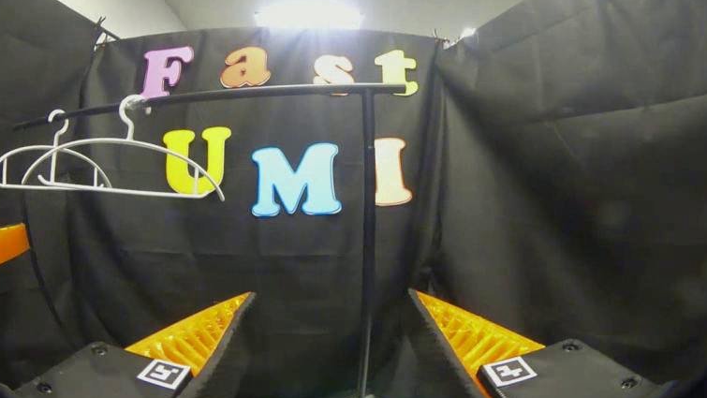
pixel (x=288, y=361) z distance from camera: 102.2 cm
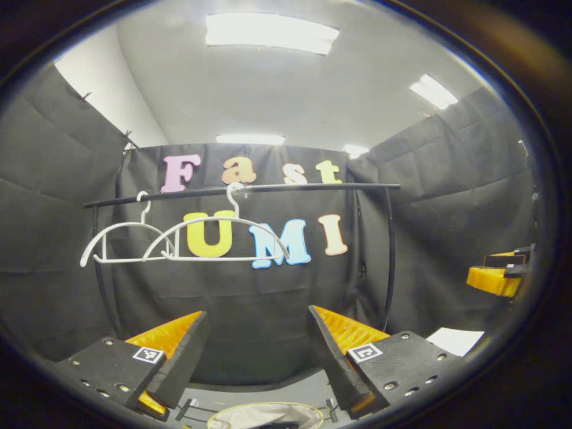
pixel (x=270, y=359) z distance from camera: 81.0 cm
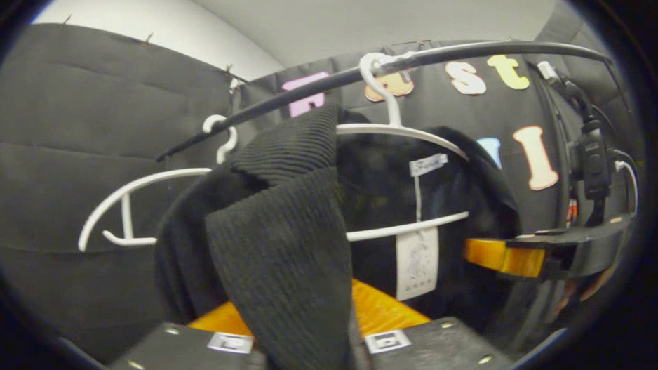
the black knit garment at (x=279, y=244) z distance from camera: 8.3 cm
